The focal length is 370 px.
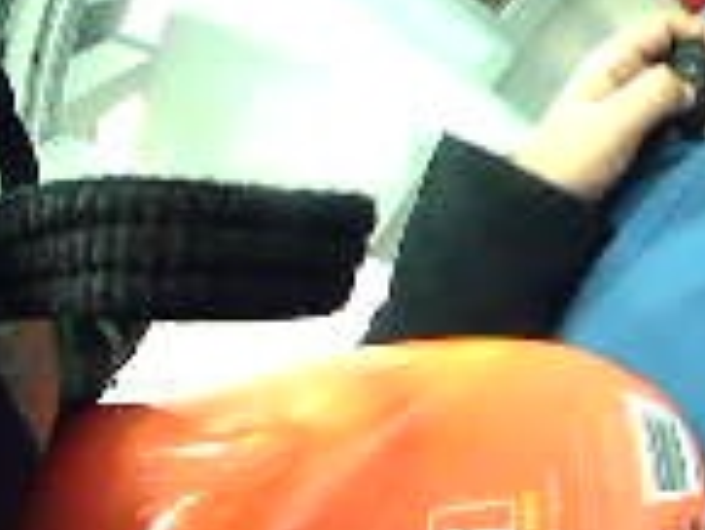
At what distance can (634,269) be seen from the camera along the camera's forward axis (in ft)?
0.512

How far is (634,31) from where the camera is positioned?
16.9cm

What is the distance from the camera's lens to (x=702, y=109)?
0.490 ft

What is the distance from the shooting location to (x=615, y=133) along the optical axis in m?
0.163

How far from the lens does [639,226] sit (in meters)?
0.164

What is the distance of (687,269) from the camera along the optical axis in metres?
0.126

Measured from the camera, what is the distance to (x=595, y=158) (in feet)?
0.550

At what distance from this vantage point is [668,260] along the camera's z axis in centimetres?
13.9

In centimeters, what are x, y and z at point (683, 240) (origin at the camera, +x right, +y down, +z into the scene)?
(15.5, -2.1, 13.7)

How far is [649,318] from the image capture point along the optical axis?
13.3 cm
